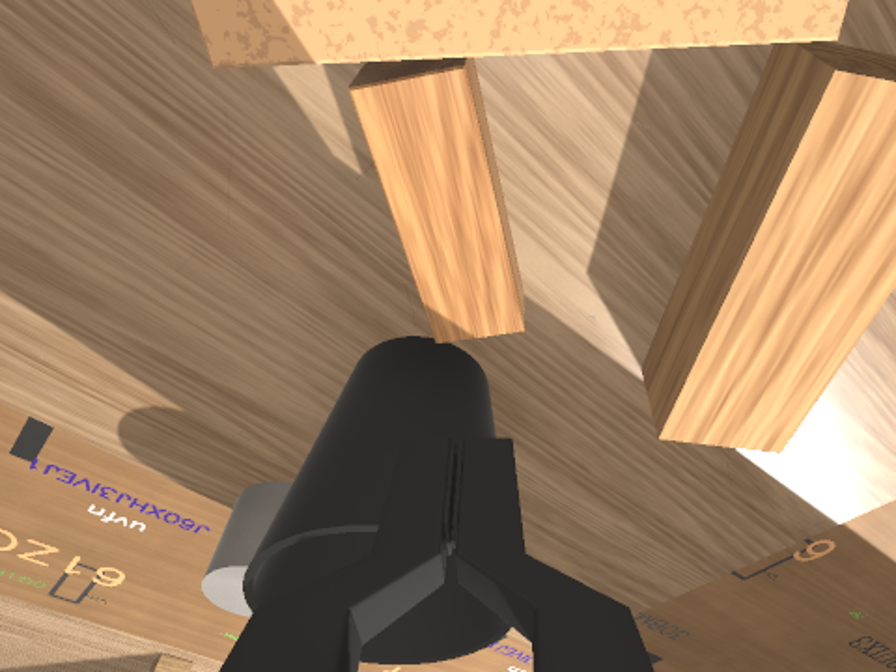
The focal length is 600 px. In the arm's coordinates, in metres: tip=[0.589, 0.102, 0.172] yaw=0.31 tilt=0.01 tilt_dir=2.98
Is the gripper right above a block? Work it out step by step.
Block: pixel (443, 191)
Where the gripper would land: (478, 238)
Gap right in the image ≈ -0.010 m
Gap up in the image ≈ 0.017 m
Image right, in the arm's axes = (cos(yaw), sin(yaw)) = (cos(0.31), sin(0.31)) = (0.952, 0.305)
Image up, in the arm's axes = (-sin(yaw), cos(yaw)) = (-0.305, 0.952)
Move = gap right × image right + gap up × image up = -0.010 × (0.952, 0.305) + 0.017 × (-0.305, 0.952) = (-0.015, 0.013) m
New position = tip + move = (0.589, 0.102) + (-0.015, 0.013) = (0.574, 0.115) m
Distance to move = √((-0.015)² + 0.013²) = 0.01985 m
Lined up (within 0.02 m)? 0.01985 < 0.02, so yes
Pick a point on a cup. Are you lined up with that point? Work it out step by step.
Cup: pixel (357, 486)
Where the gripper would land: (478, 238)
Gap right in the image ≈ -0.035 m
Gap up in the image ≈ -0.051 m
Image right, in the arm's axes = (cos(yaw), sin(yaw)) = (cos(0.31), sin(0.31)) = (0.952, 0.305)
Image up, in the arm's axes = (-sin(yaw), cos(yaw)) = (-0.305, 0.952)
Move = gap right × image right + gap up × image up = -0.035 × (0.952, 0.305) + (-0.051) × (-0.305, 0.952) = (-0.018, -0.059) m
New position = tip + move = (0.589, 0.102) + (-0.018, -0.059) = (0.571, 0.043) m
Distance to move = √((-0.018)² + (-0.059)²) = 0.062 m
Lined up (within 0.02 m)? 0.062 ≥ 0.02, so no
